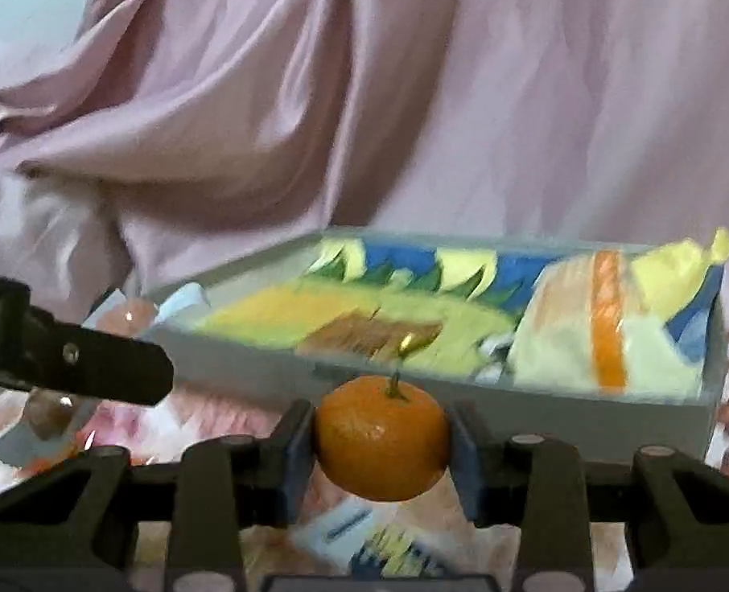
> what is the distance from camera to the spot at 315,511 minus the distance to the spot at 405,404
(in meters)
0.174 m
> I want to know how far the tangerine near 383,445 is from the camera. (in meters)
0.125 m
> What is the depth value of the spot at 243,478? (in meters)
0.098 m
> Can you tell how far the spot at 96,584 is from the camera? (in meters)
0.054 m
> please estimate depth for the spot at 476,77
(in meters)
0.564 m
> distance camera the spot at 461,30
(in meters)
0.565 m
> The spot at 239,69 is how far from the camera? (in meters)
0.476 m
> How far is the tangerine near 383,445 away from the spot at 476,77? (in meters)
0.517 m
